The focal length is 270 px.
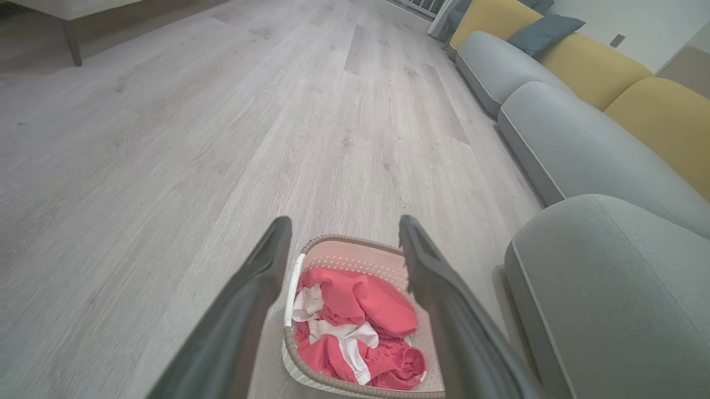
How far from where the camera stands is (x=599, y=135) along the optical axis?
42.44 inches

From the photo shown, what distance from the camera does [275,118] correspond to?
3.157 ft

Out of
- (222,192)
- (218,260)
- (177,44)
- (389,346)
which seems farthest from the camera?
(177,44)

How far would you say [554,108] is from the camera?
4.318 feet

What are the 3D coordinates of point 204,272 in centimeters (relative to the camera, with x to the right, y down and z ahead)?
(-28.8, 16.3, 52.6)

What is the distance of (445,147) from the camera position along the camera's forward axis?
1.297 m

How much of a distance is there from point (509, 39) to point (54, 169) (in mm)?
3238

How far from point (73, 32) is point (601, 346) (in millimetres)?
1468

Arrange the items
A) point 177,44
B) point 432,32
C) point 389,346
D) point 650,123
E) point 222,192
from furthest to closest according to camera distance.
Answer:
point 432,32 → point 650,123 → point 177,44 → point 222,192 → point 389,346

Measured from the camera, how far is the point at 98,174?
0.588 metres

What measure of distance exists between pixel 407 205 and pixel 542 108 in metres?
1.069

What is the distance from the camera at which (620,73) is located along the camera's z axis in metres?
1.610

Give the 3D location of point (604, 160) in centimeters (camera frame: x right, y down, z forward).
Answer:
(95.8, -11.1, 98.4)

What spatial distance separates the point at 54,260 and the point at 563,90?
7.511ft

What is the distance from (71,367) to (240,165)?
20.33 inches

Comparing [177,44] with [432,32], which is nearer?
[177,44]

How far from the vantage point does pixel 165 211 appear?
1.913 ft

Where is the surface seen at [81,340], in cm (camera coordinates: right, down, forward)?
(-41.6, 23.4, 39.3)

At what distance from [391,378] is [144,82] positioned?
42.11 inches

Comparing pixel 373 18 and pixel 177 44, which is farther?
pixel 373 18

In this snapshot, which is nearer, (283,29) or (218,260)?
(218,260)

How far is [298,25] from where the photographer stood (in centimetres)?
179.4

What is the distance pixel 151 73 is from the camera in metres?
0.900
